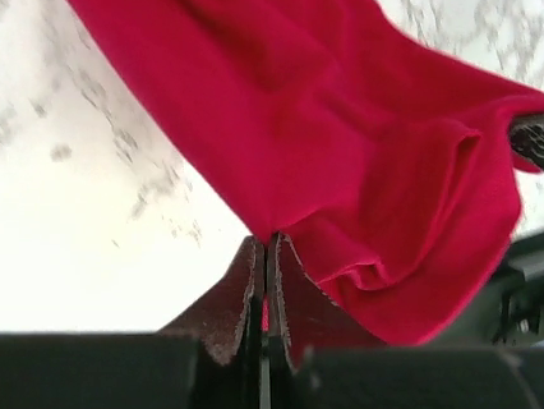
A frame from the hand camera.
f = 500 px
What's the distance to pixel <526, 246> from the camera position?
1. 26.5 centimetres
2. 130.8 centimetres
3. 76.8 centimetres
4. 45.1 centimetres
4
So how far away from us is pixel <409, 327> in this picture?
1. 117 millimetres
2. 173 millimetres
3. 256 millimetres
2
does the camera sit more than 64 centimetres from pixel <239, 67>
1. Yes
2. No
2
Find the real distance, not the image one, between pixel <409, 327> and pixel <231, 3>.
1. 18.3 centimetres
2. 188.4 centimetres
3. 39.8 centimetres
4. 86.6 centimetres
1
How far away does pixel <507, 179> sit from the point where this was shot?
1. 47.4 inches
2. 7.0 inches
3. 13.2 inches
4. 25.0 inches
2
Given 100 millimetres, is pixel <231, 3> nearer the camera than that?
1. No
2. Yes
1
